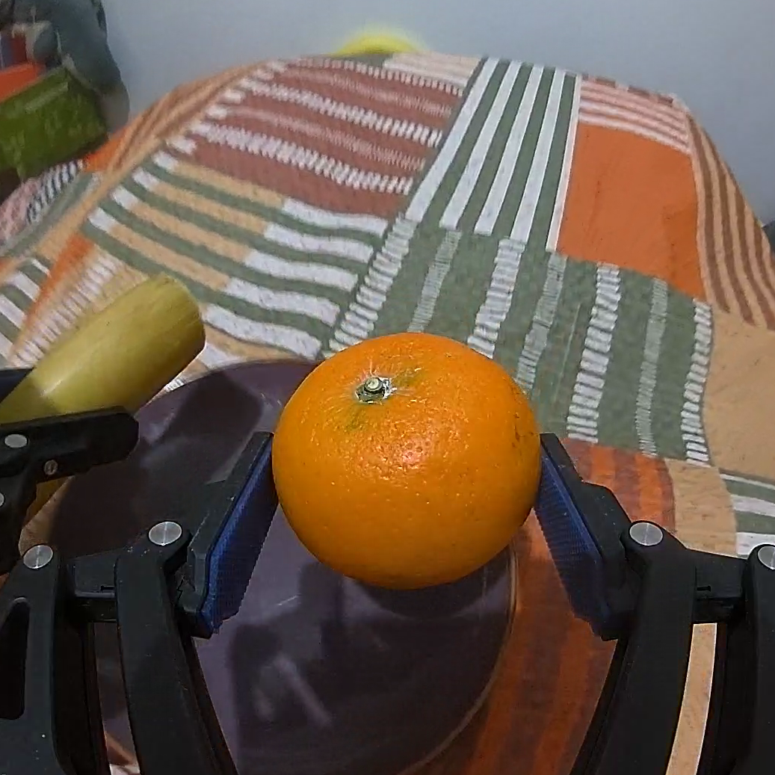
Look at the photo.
Prompt: camera to the large orange at column 408, row 442 distance pls
[a] 3.5 inches
[b] 6.0 inches
Response: [a] 3.5 inches

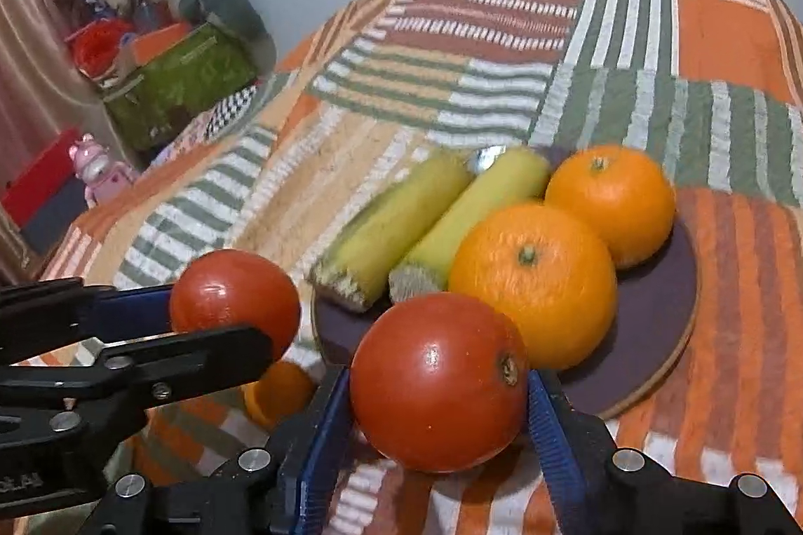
Prompt: camera to the tomato at column 440, row 372 distance pls
[a] 7.3 inches
[b] 13.8 inches
[c] 26.3 inches
[d] 3.8 inches
Response: [d] 3.8 inches

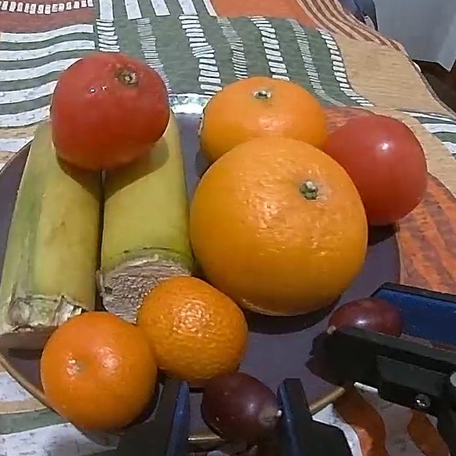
Prompt: camera to the dark red grape at column 240, row 410 distance pls
[a] 4.3 inches
[b] 6.4 inches
[c] 2.9 inches
Response: [a] 4.3 inches

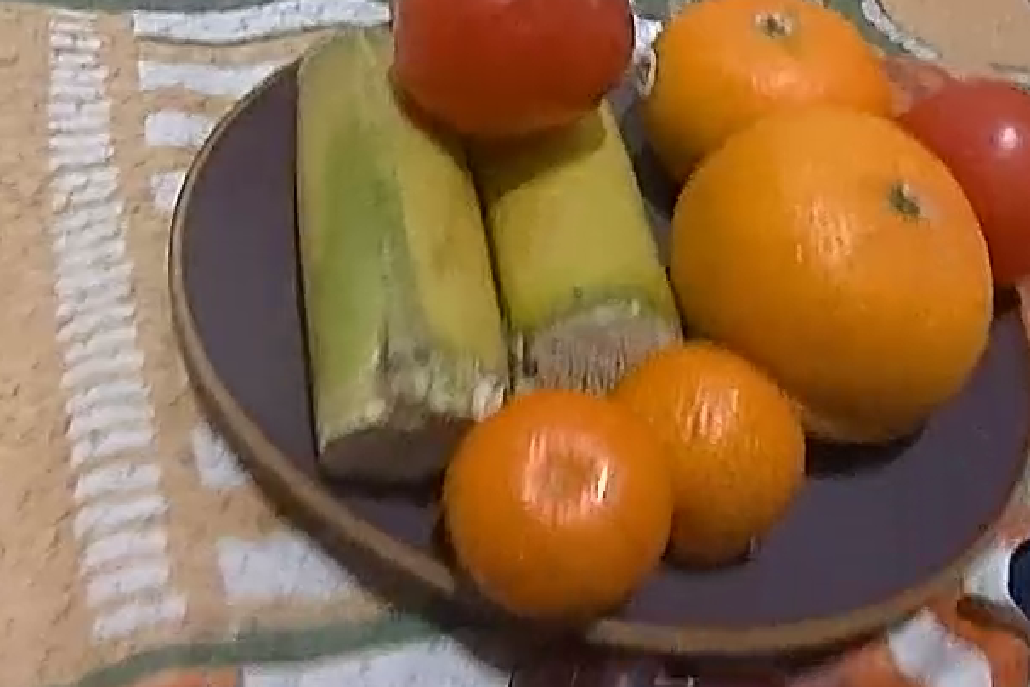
Prompt: camera to the small orange at column 561, row 480 distance pls
[a] 3.5 inches
[b] 2.1 inches
[c] 5.9 inches
Response: [c] 5.9 inches

